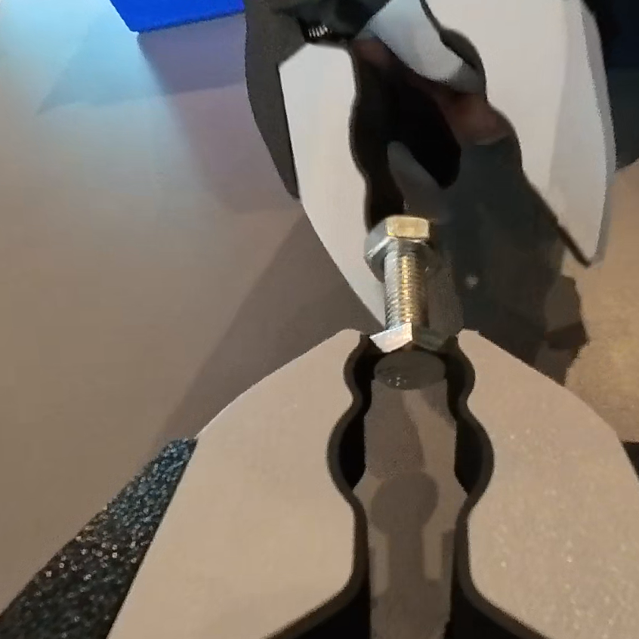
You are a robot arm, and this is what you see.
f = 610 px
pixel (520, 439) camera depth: 9 cm
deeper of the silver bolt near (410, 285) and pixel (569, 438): The silver bolt near (410, 285)
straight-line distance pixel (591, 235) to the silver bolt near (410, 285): 4 cm
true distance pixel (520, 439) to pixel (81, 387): 19 cm
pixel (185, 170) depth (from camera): 31 cm
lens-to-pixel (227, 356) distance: 23 cm
